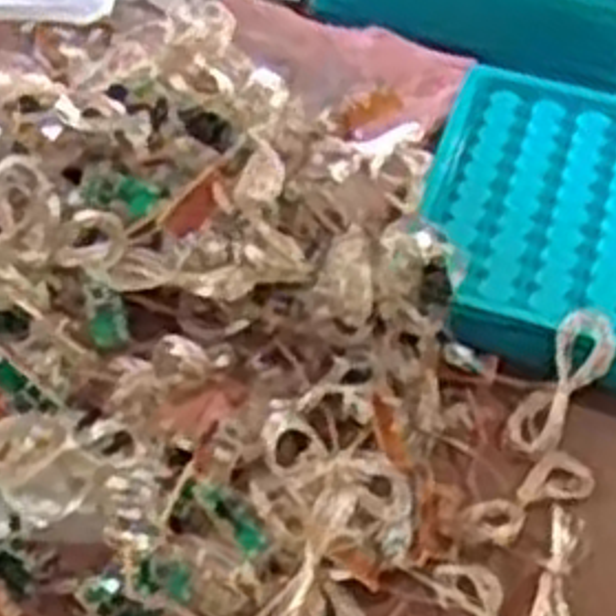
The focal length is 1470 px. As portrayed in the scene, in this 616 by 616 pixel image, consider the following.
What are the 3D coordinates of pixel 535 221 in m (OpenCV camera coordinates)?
(0.073, -0.028, 0.478)

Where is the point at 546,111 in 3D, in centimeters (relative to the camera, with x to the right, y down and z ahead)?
(8.4, -7.0, 52.5)

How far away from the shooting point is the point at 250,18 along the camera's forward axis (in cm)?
56.8

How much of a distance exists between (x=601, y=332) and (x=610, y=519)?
55 mm

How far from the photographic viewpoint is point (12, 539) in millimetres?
373

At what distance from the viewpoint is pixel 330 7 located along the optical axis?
23.23 inches

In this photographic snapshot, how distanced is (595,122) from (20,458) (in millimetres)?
256

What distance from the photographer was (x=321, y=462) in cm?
36.9

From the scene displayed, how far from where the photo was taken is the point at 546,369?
0.44 metres

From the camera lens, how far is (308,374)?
0.41 metres

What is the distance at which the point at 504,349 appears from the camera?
1.447 feet

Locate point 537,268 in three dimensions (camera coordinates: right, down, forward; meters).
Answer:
(0.071, -0.012, 0.463)

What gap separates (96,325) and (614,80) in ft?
0.85

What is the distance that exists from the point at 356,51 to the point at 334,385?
19.4 centimetres

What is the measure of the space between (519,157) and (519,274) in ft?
0.20

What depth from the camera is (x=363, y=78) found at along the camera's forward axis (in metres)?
0.55

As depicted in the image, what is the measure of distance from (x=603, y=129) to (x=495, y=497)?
6.69 inches

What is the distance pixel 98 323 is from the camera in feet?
1.31
